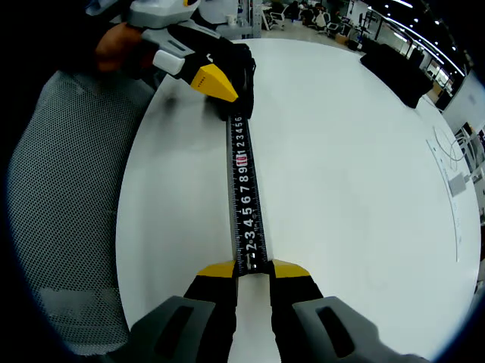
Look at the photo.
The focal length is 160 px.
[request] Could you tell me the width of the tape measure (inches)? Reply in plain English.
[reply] The tape measure: about 0.9 in.
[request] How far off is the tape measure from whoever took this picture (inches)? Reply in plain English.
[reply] Roughly 4.9 in from the viewpoint.
